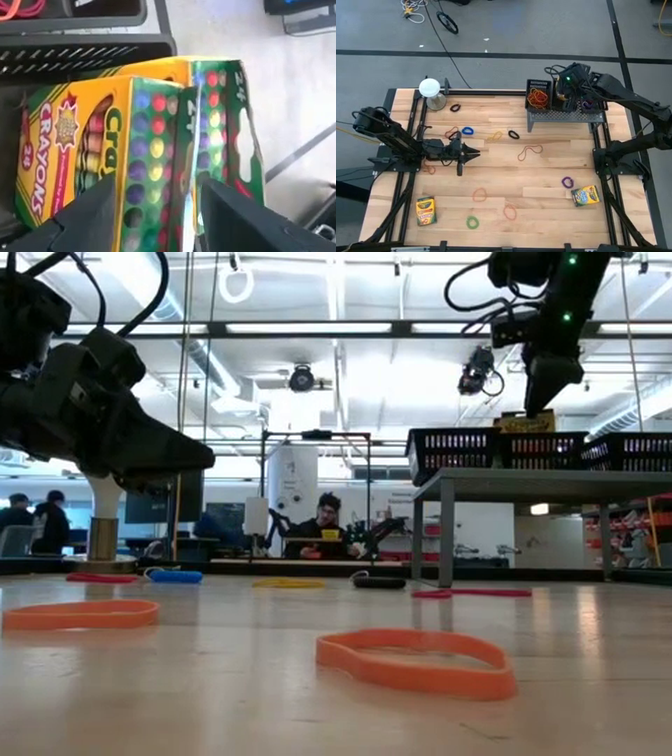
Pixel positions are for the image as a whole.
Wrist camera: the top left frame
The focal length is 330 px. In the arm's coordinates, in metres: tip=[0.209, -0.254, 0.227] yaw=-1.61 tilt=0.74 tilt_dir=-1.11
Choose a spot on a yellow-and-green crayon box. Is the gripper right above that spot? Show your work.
Yellow-and-green crayon box: pixel (137, 169)
Where the gripper would land: (159, 188)
Gap right in the picture ~ -0.008 m
Gap up in the picture ~ 0.007 m
Picture right, in the arm's axes = (cos(yaw), sin(yaw)) = (cos(-1.61), sin(-1.61)) = (-0.039, -0.999)
Picture up, in the arm's axes = (-sin(yaw), cos(yaw)) = (0.999, -0.039)
Move = gap right * picture right + gap up * picture up = -0.008 * (-0.039, -0.999) + 0.007 * (0.999, -0.039) = (0.007, 0.008) m
New position = tip + move = (0.209, -0.254) + (0.007, 0.008) = (0.216, -0.246) m
Distance to move = sqrt(0.007**2 + 0.008**2) = 0.011 m
Lined up (within 0.02 m)? 0.011 < 0.02, so yes
